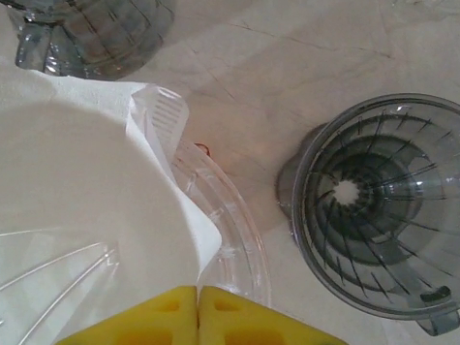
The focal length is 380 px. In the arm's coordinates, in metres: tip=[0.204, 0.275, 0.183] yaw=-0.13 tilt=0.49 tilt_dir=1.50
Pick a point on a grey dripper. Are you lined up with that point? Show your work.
Grey dripper: at (396, 206)
Spot straight below the gripper: (201, 223)
Offset right in the image ≈ 0.119 m
Offset up in the image ≈ 0.013 m
Image right, in the arm's axes = (cos(yaw), sin(yaw)) = (cos(-0.13), sin(-0.13)) = (0.992, -0.130)
Image up, in the arm's axes = (-sin(yaw), cos(yaw)) = (0.130, 0.992)
Move = offset right × image right + offset up × image up = 0.119 × (0.992, -0.130) + 0.013 × (0.130, 0.992) = (0.120, -0.003) m
Goal = tip + move = (0.204, 0.275) + (0.120, -0.003) = (0.324, 0.272) m
Distance to move = √(0.120² + (-0.003)²) = 0.120 m
Lined up (within 0.02 m)? 0.120 ≥ 0.02, so no
